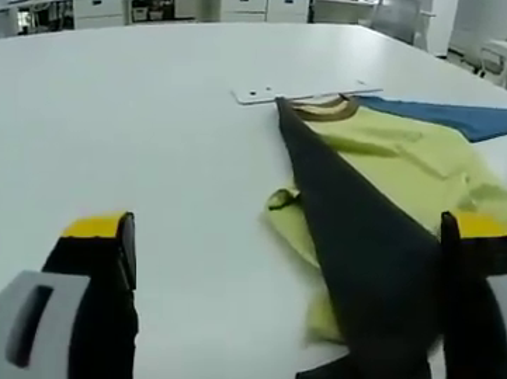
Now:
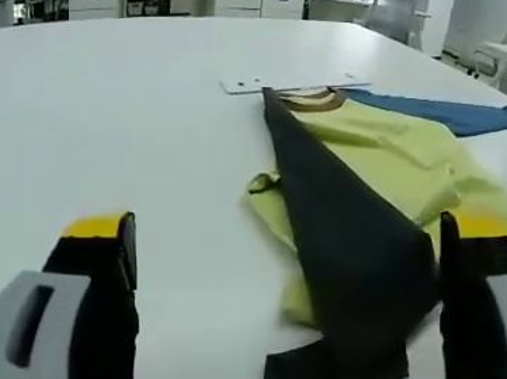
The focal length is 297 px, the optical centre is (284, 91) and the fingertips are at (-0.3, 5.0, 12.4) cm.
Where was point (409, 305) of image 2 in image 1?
[432, 319]
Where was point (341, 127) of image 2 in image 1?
[357, 136]
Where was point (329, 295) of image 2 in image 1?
[353, 310]
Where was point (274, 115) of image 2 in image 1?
[289, 126]
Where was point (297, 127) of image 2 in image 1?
[312, 138]
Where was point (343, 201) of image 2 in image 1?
[363, 216]
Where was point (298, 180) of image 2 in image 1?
[316, 194]
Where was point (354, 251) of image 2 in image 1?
[377, 268]
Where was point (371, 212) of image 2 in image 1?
[390, 225]
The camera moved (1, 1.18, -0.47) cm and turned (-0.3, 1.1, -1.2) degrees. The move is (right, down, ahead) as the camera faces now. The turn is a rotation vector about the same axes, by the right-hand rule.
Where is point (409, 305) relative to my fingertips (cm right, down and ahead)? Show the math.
Same point in image 1: (432, 319)
Lens distortion: too large to triangulate
Depth by eye ≈ 13.6 cm
Right of the camera ≈ 7.8 cm
Down from the camera ≈ 13.3 cm
From the fingertips = (right, down, depth) − fingertips = (7.8, 13.3, 13.6) − (-0.3, 5.0, 12.4) = (8.1, 8.3, 1.2) cm
Would the fingertips close on that exact spot? no
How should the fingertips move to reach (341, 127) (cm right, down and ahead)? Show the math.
Same point in image 1: (357, 136)
Lens distortion: small
Corrected for the turn = (357, 136) rotated by (0.3, -1.1, 1.2) degrees = (350, 136)
Disparity in x = 350 − 341 = 9 px, too small to triangulate
Depth by eye ≈ 36.5 cm
Right of the camera ≈ 7.2 cm
Down from the camera ≈ 4.4 cm
From the fingertips = (right, down, depth) − fingertips = (7.2, 4.4, 36.5) − (-0.3, 5.0, 12.4) = (7.5, -0.6, 24.1) cm
Would the fingertips close on that exact spot? no
